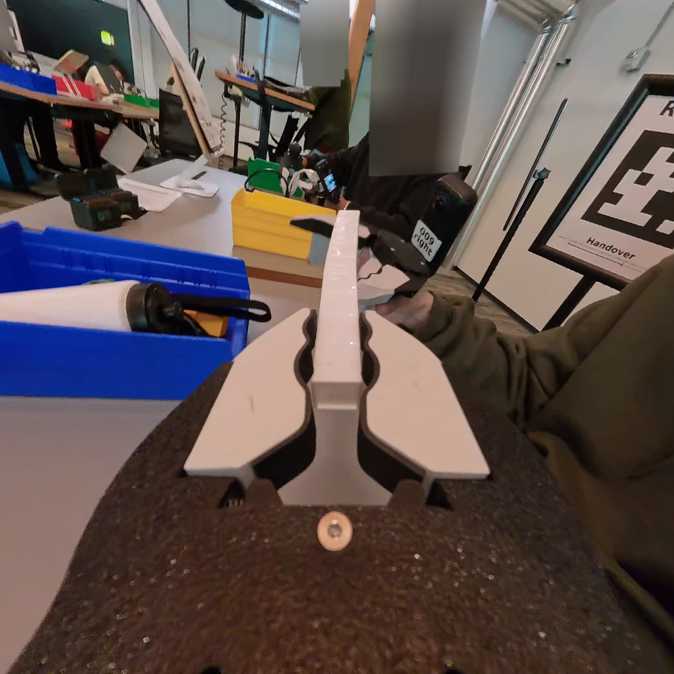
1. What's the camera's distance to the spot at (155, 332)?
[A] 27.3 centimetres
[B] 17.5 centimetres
A
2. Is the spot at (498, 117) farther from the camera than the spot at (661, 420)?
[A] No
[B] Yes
B
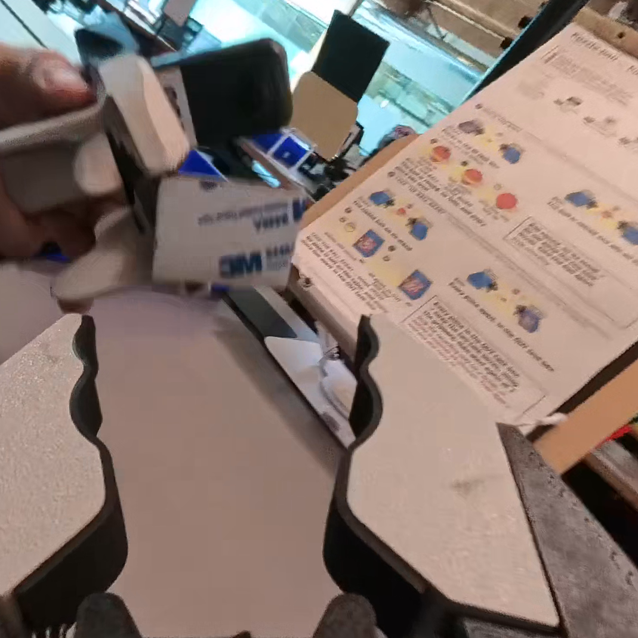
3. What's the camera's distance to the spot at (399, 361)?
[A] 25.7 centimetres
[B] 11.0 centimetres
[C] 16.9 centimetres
B
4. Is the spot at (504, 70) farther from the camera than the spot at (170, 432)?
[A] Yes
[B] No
A
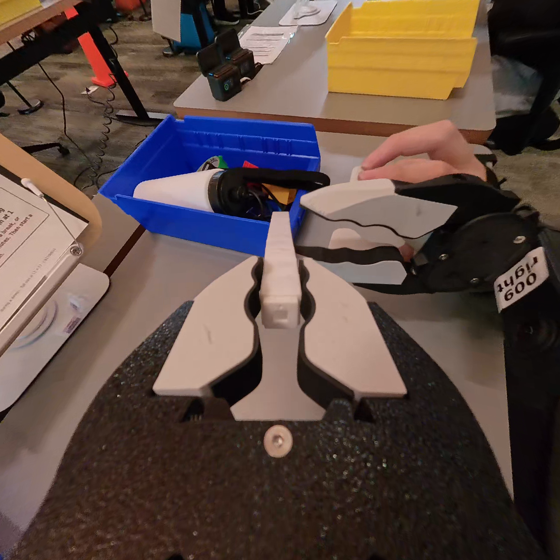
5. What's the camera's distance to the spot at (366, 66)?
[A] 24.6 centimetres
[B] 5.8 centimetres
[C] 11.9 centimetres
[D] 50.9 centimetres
D
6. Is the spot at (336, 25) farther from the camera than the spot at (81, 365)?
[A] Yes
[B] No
A
